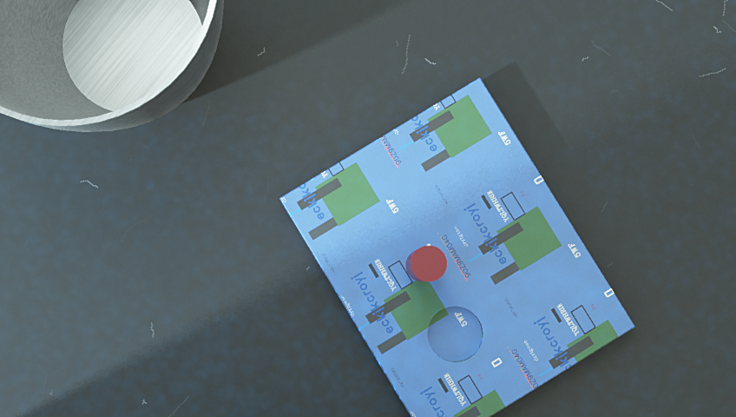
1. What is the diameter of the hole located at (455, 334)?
About 2.1 centimetres.
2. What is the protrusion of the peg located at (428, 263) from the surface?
About 4.2 centimetres.
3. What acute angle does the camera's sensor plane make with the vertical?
About 86°.
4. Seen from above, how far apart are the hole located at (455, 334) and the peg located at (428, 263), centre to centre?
About 2.9 centimetres.
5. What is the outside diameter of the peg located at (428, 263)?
About 1.2 centimetres.
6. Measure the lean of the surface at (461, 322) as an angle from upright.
About 90°.
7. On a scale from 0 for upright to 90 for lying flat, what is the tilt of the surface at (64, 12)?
About 18°.
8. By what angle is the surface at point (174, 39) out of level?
About 0°.
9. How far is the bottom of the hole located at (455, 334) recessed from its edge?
About 0.3 centimetres.
